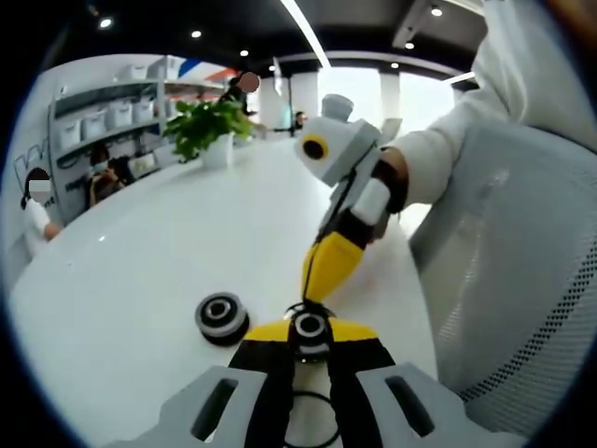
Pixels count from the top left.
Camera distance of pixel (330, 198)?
21.3 centimeters.
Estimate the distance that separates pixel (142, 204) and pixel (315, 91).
505.1 centimeters.
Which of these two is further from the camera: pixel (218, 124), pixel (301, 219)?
Pixel (218, 124).
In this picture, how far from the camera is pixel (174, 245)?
24.1 centimeters.
